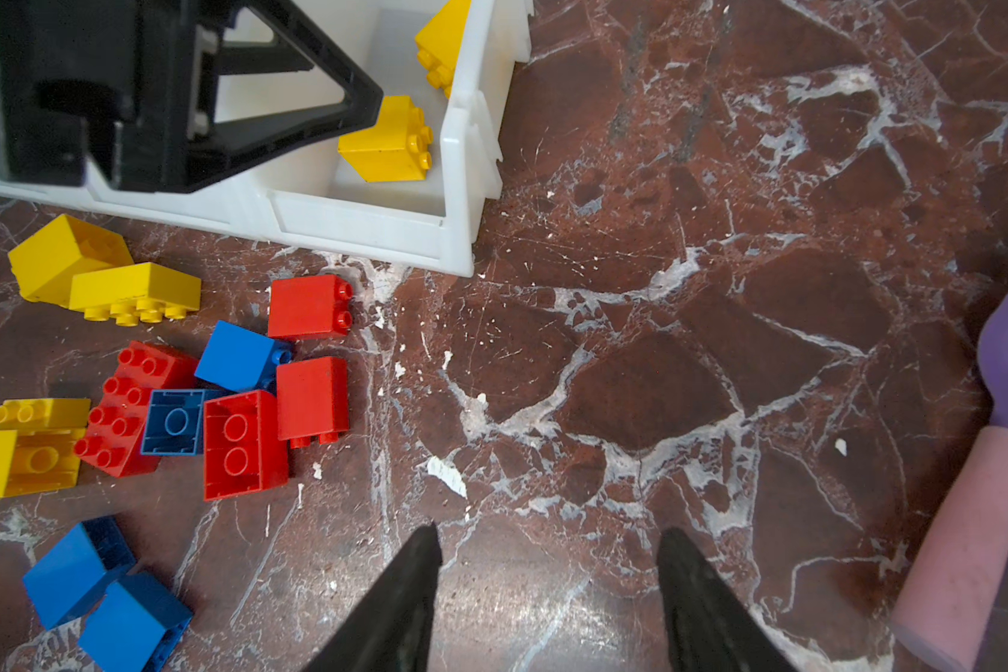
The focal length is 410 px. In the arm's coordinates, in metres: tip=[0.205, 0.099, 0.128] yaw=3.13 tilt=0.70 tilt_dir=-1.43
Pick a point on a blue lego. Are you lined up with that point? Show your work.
Blue lego: at (91, 558)
Where the gripper would land, going straight down: (569, 471)
Error right in the image ≈ -0.252 m
Error up in the image ≈ -0.041 m
Image right, in the arm's axes = (cos(yaw), sin(yaw)) = (cos(3.13), sin(3.13)) = (-1.000, 0.012)
Image up, in the arm's axes = (-sin(yaw), cos(yaw)) = (-0.012, -1.000)
Move = error right · image right + error up · image up = -0.252 · (-1.000, 0.012) + (-0.041) · (-0.012, -1.000) = (0.252, 0.038) m
Goal = tip + move = (0.205, 0.099) + (0.252, 0.038) = (0.457, 0.137) m
Distance to move = √(0.252² + 0.038²) = 0.255 m
Lined up (within 0.02 m)? 0.255 ≥ 0.02, so no
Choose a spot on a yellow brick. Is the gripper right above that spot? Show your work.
Yellow brick: at (71, 247)
Where the gripper would land, going straight down: (569, 471)
Error right in the image ≈ -0.283 m
Error up in the image ≈ 0.117 m
Image right, in the arm's axes = (cos(yaw), sin(yaw)) = (cos(3.13), sin(3.13)) = (-1.000, 0.012)
Image up, in the arm's axes = (-sin(yaw), cos(yaw)) = (-0.012, -1.000)
Move = error right · image right + error up · image up = -0.283 · (-1.000, 0.012) + 0.117 · (-0.012, -1.000) = (0.282, -0.120) m
Goal = tip + move = (0.205, 0.099) + (0.282, -0.120) = (0.487, -0.021) m
Distance to move = √(0.282² + (-0.120)²) = 0.306 m
Lined up (within 0.02 m)? 0.306 ≥ 0.02, so no
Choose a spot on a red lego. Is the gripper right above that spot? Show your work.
Red lego: at (247, 455)
Where the gripper would land, going straight down: (569, 471)
Error right in the image ≈ -0.165 m
Error up in the image ≈ 0.009 m
Image right, in the arm's axes = (cos(yaw), sin(yaw)) = (cos(3.13), sin(3.13)) = (-1.000, 0.012)
Image up, in the arm's axes = (-sin(yaw), cos(yaw)) = (-0.012, -1.000)
Move = error right · image right + error up · image up = -0.165 · (-1.000, 0.012) + 0.009 · (-0.012, -1.000) = (0.165, -0.011) m
Goal = tip + move = (0.205, 0.099) + (0.165, -0.011) = (0.370, 0.088) m
Distance to move = √(0.165² + (-0.011)²) = 0.165 m
Lined up (within 0.02 m)? 0.165 ≥ 0.02, so no
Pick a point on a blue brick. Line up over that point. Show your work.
Blue brick: at (243, 357)
Where the gripper would land, going straight down: (569, 471)
Error right in the image ≈ -0.181 m
Error up in the image ≈ 0.057 m
Image right, in the arm's axes = (cos(yaw), sin(yaw)) = (cos(3.13), sin(3.13)) = (-1.000, 0.012)
Image up, in the arm's axes = (-sin(yaw), cos(yaw)) = (-0.012, -1.000)
Move = error right · image right + error up · image up = -0.181 · (-1.000, 0.012) + 0.057 · (-0.012, -1.000) = (0.180, -0.059) m
Goal = tip + move = (0.205, 0.099) + (0.180, -0.059) = (0.385, 0.040) m
Distance to move = √(0.180² + (-0.059)²) = 0.189 m
Lined up before the move (within 0.02 m)? 0.189 ≥ 0.02, so no
